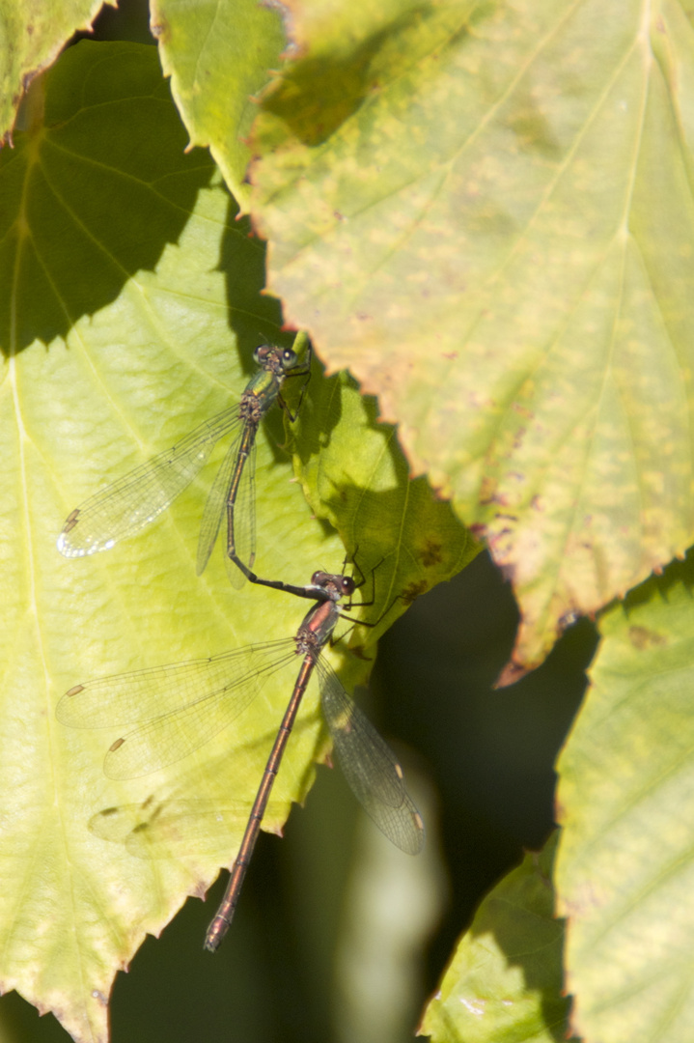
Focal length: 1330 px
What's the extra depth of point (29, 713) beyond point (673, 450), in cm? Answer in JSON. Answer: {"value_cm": 3}
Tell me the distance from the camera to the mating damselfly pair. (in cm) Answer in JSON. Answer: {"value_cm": 14}
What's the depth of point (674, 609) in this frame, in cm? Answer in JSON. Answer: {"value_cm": 11}
